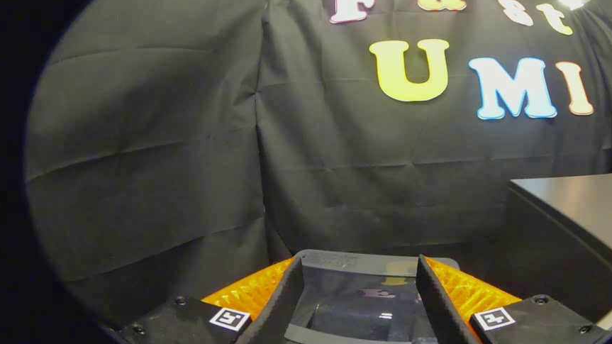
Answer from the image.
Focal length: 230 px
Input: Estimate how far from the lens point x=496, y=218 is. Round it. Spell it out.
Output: Twenty-seven inches
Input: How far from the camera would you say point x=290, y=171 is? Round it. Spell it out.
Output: Thirty-six inches
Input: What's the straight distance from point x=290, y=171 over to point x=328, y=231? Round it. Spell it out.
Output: Thirteen inches
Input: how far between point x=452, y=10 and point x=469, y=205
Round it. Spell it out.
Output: Forty inches
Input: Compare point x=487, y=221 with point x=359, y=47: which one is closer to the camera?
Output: Point x=487, y=221
